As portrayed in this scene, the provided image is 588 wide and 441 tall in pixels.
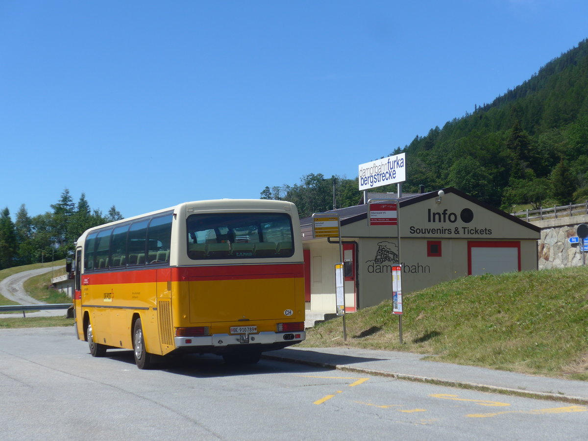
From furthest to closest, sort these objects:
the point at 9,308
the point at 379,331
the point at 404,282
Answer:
the point at 9,308 → the point at 404,282 → the point at 379,331

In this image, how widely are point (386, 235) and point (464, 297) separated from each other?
322 inches

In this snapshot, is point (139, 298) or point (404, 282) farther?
point (404, 282)

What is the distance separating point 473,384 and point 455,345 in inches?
163

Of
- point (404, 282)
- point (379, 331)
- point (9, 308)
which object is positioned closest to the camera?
point (379, 331)

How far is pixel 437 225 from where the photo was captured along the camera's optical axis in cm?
2620

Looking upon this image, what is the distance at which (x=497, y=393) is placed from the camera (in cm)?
956

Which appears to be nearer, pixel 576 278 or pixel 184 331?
pixel 184 331

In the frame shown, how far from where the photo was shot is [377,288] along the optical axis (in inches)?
979

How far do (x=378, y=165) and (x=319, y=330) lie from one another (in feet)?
51.0

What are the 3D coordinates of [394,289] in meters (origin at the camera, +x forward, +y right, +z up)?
(15.44, 2.32, -1.60)

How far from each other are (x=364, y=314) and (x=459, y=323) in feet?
13.0

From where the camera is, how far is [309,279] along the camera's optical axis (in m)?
26.7

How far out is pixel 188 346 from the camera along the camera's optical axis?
40.1 feet

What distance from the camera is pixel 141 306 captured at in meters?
13.9

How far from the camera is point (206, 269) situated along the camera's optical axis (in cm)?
1255

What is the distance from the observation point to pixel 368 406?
8.68 m

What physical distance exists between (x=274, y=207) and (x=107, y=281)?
17.5ft

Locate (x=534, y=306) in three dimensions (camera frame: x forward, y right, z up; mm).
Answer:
(14375, 5182, -1850)

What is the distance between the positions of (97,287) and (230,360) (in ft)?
14.5

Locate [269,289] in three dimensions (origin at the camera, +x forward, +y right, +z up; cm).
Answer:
(1306, -47, -136)

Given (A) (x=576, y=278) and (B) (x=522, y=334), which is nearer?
(B) (x=522, y=334)

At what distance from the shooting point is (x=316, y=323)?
74.5ft
